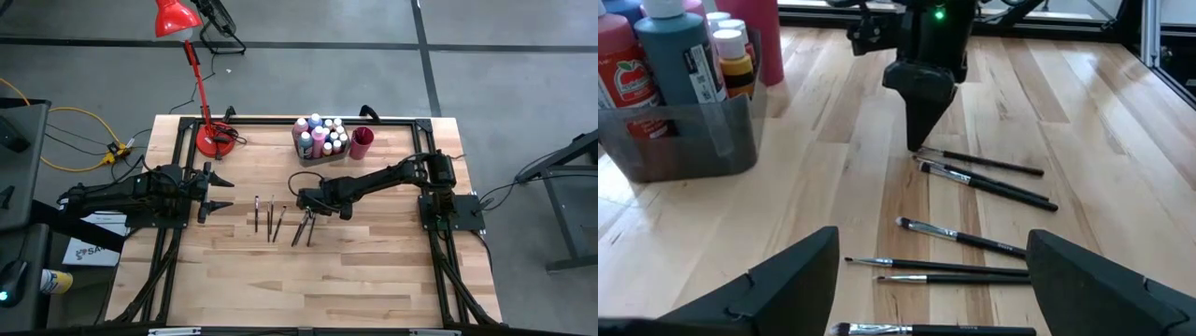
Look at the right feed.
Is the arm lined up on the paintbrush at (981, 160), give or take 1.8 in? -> No
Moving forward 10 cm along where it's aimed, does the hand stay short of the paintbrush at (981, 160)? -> Yes
